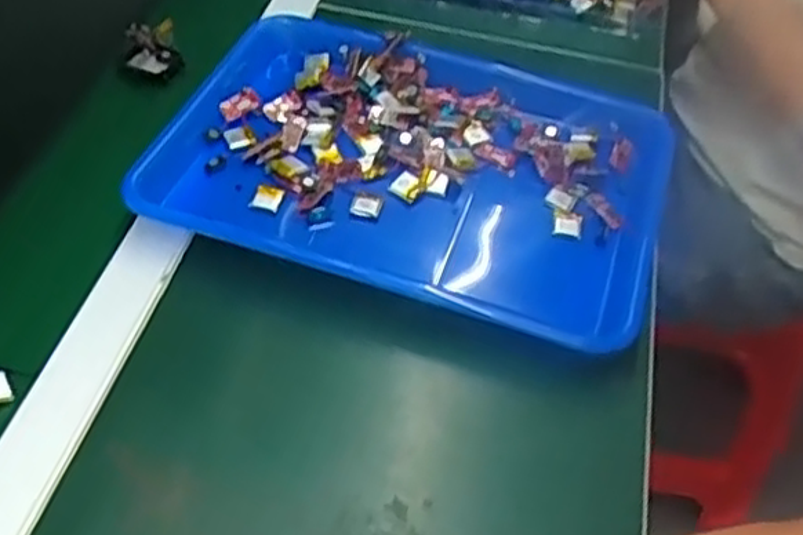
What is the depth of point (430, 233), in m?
0.616
